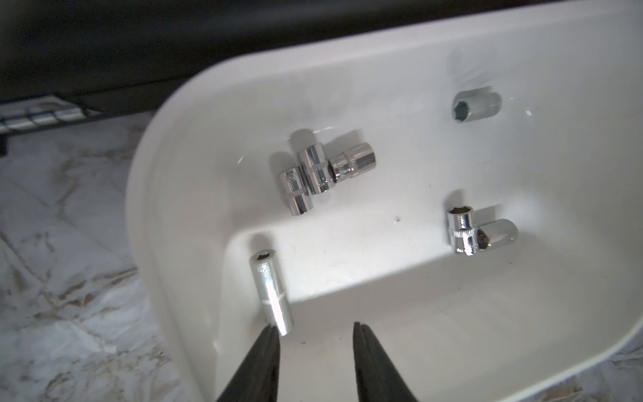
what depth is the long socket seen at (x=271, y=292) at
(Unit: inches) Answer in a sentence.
From the lens, the long socket seen at (x=271, y=292) is about 5.5 inches away.
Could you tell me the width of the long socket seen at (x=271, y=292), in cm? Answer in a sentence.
A grasp on the long socket seen at (x=271, y=292) requires a jaw opening of about 1.6 centimeters.
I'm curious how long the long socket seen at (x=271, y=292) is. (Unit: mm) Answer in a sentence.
Tip to tip, the long socket seen at (x=271, y=292) measures about 53 millimeters.
